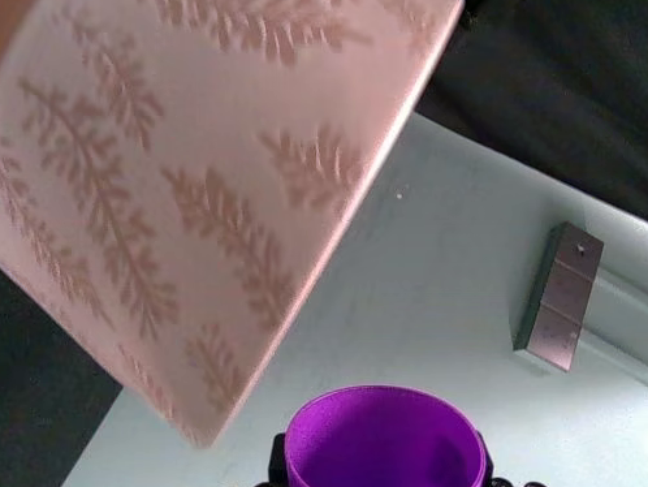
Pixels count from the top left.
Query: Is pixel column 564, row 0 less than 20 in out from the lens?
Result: No
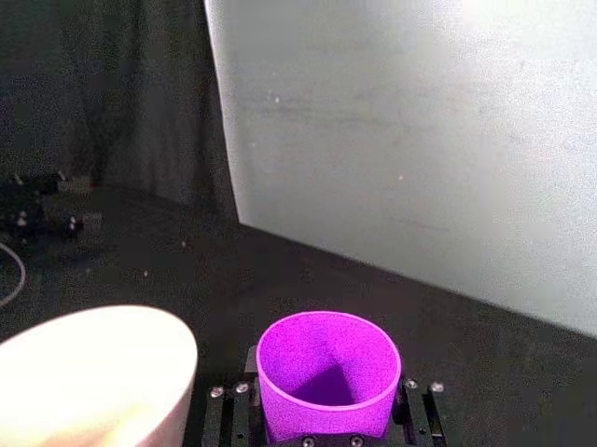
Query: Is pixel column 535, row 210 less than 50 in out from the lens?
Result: Yes
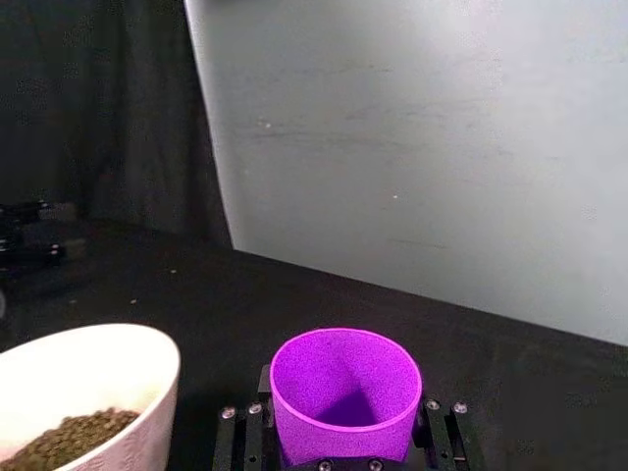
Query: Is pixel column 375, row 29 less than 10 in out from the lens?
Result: No
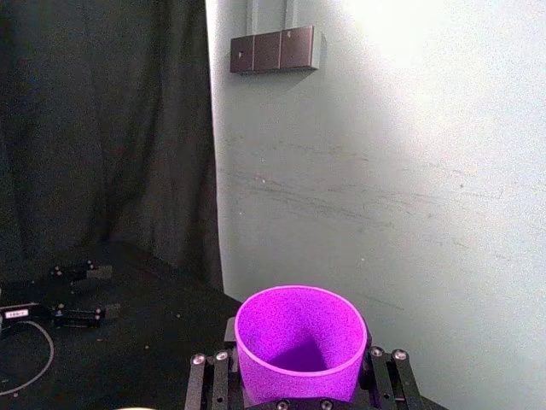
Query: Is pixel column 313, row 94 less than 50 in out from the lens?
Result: Yes
